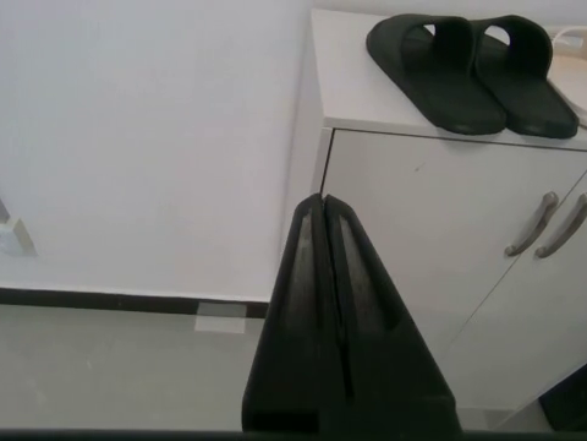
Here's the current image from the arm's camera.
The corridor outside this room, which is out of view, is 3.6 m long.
The point at (503, 222) further away than the point at (124, 45)? no
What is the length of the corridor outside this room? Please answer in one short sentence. The corridor is 3.6 m long.
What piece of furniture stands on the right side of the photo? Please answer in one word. Cabinet
Give me the depth of the black slippers at pixel (470, 55). The black slippers at pixel (470, 55) sit about 0.324 m away.
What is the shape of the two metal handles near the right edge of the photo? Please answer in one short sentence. The handles have an elongated, curved shape.
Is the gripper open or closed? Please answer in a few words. The gripper is closed.
